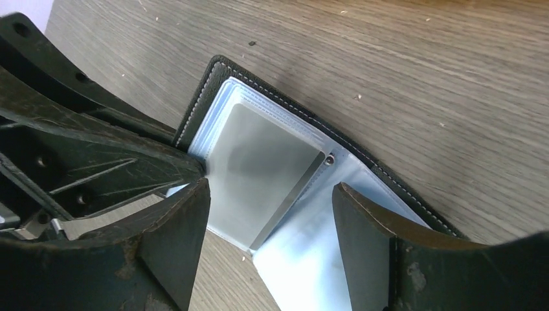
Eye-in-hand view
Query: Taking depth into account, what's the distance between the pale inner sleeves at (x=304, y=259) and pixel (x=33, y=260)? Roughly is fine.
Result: Estimated: 14 centimeters.
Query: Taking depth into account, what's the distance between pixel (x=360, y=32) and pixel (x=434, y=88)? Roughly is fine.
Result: Estimated: 5 centimeters.
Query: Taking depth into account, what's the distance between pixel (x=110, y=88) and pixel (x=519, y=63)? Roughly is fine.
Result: Estimated: 35 centimeters.
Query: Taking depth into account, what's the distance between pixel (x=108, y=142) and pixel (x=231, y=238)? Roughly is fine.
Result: Estimated: 9 centimeters.
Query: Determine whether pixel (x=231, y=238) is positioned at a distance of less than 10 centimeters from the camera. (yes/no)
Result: no
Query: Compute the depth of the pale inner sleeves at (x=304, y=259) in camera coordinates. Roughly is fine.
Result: Somewhere near 17 centimeters.
